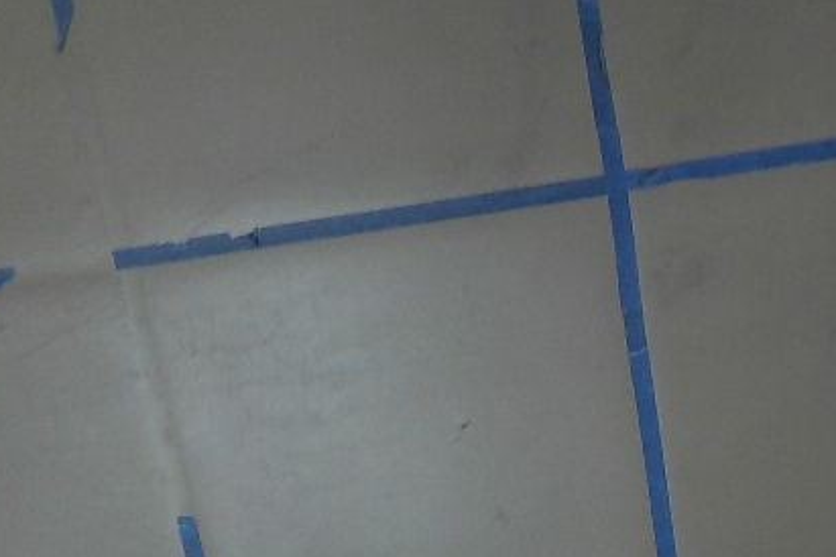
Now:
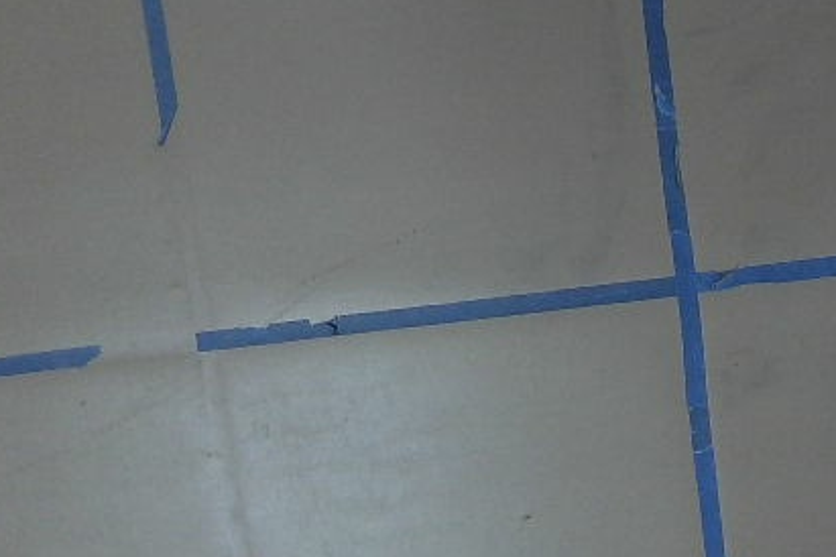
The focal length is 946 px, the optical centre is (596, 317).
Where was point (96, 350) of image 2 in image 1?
[10, 272]
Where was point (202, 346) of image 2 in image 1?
[120, 264]
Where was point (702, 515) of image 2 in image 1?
[640, 416]
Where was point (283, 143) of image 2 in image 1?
[188, 47]
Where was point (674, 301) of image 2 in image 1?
[604, 201]
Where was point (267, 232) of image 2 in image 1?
[178, 142]
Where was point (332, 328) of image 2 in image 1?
[254, 241]
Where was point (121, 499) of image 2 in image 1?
[48, 423]
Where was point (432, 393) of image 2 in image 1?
[360, 303]
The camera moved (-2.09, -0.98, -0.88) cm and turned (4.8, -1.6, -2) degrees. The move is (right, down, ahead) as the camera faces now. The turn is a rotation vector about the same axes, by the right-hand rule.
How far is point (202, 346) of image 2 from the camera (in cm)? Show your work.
In image 1: (120, 264)
Lens distortion: small
Without the rotation = (120, 264) rotated by (-4.8, 1.6, 2) degrees = (154, 328)
Parallax in x = 154 - 202 = -48 px
Pixels from centre = 154 - 596 = -442 px
Depth = (focal length * move right - pixels from centre * move ahead) / parallax = (946 * (-2.09) - (-442) * (-0.88)) / (-48) = (-1977.14 - 388.96) / (-48) = -2366.1 / (-48) = 49.3 cm
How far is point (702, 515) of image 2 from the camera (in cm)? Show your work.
In image 1: (640, 416)
Lens distortion: small
Without the rotation = (640, 416) rotated by (-4.8, 1.6, 2) degrees = (662, 499)
Parallax in x = 662 - 702 = -40 px
Pixels from centre = 662 - 596 = 66 px
Depth = (focal length * move right - pixels from centre * move ahead) / parallax = (946 * (-2.09) - 66 * (-0.88)) / (-40) = (-1977.14 - (-58.08)) / (-40) = -1919.06 / (-40) = 48.0 cm
